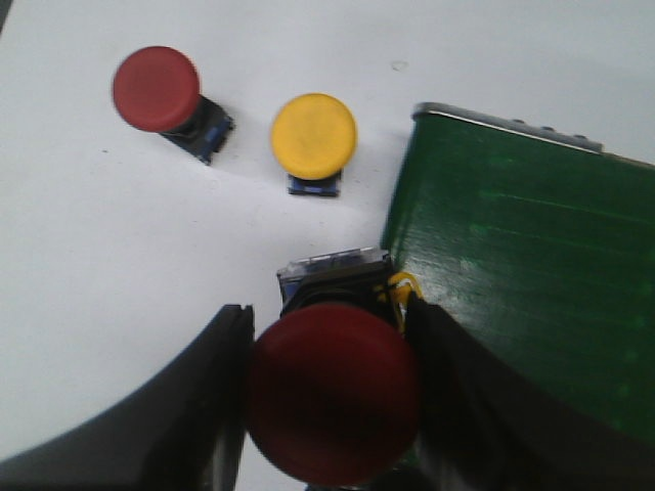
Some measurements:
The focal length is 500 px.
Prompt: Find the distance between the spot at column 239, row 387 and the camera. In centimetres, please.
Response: 10.8 centimetres.

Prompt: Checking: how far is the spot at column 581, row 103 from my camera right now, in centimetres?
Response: 29.1 centimetres.

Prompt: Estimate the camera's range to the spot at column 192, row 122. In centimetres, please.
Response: 23.8 centimetres.

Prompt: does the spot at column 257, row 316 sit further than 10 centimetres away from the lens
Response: Yes.

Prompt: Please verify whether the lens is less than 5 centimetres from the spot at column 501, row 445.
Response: No.

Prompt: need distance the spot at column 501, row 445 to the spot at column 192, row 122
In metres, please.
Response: 0.204 metres.

